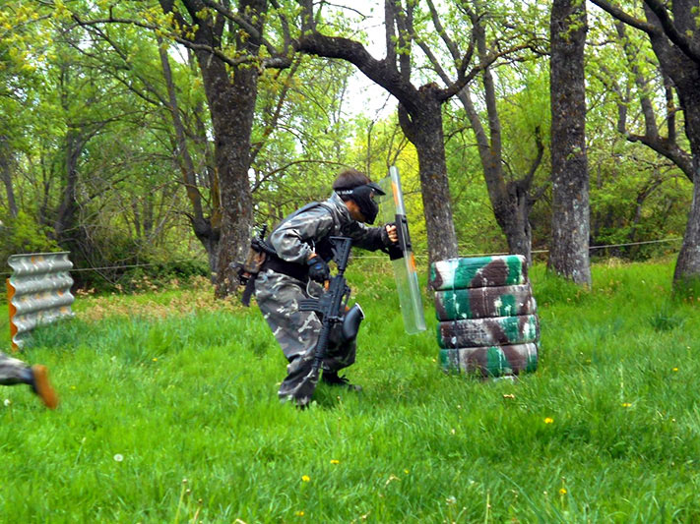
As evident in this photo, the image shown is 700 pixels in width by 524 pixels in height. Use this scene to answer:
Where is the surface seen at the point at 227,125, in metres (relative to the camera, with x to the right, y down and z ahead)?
(-2.16, -2.42, 11.65)

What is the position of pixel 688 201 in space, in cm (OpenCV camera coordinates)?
(1347, -243, 2608)

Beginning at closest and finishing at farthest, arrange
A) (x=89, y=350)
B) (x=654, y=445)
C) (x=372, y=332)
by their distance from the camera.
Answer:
(x=654, y=445), (x=89, y=350), (x=372, y=332)

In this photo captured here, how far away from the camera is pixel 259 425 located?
426cm

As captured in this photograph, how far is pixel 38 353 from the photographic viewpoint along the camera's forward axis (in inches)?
276

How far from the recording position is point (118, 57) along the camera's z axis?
1912 centimetres

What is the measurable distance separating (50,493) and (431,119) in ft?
31.5

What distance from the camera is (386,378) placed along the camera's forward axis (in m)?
5.90

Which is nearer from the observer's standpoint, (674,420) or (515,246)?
(674,420)

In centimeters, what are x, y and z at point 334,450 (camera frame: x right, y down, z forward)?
(-9, 105, 367)

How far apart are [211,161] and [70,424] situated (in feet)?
50.7

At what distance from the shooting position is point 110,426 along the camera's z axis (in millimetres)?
4135

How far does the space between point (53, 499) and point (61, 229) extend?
63.2ft

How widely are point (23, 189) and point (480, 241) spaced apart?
61.7 feet

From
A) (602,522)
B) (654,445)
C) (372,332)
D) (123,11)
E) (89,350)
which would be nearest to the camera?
(602,522)

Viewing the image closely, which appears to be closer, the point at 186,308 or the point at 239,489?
the point at 239,489

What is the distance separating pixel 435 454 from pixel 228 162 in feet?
29.3

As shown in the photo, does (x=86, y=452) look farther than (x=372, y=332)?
No

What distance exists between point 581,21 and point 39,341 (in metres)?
8.46

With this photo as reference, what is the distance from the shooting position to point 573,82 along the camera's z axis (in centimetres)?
1009

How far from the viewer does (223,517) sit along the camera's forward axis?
2.73 m

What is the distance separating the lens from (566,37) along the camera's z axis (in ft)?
32.0

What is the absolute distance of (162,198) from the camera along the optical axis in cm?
1982
